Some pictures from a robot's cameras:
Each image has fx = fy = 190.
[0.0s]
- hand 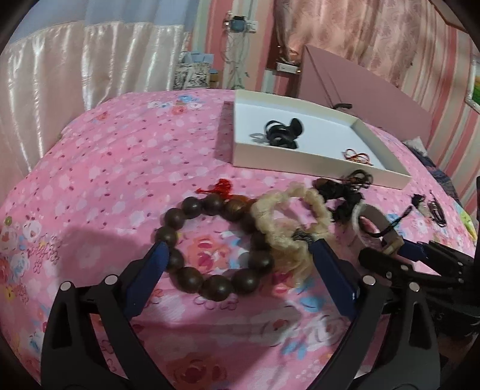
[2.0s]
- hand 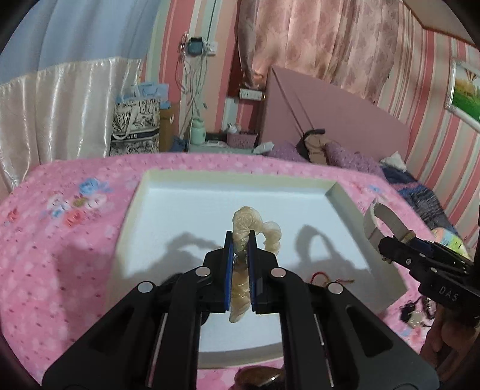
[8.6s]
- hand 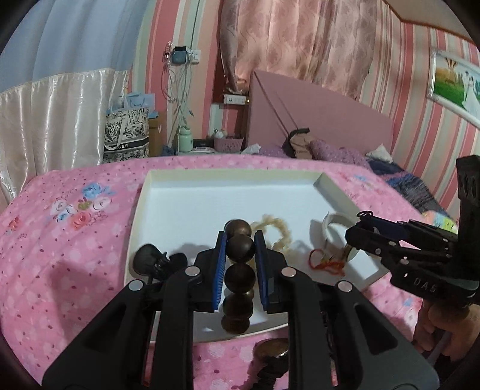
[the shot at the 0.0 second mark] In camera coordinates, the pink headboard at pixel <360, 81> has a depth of 104.7 cm.
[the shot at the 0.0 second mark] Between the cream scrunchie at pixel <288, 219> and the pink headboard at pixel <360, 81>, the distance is 155.5 cm.
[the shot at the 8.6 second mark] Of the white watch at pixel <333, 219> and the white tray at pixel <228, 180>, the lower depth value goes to the white watch.
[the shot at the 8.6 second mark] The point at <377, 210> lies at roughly 30.9 cm from the camera.
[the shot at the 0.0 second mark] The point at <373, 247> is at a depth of 15.4 cm.
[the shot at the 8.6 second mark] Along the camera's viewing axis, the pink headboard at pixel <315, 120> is 126.3 cm out.
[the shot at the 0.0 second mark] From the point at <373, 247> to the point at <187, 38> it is 141.3 cm.
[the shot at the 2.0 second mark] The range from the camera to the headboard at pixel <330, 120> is 117.6 cm.
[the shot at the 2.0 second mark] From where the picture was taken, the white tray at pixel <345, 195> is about 29.1 cm away.
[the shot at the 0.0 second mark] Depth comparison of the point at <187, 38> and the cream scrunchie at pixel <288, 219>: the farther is the point at <187, 38>.
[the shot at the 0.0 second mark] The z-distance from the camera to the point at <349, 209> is 17.2 cm.
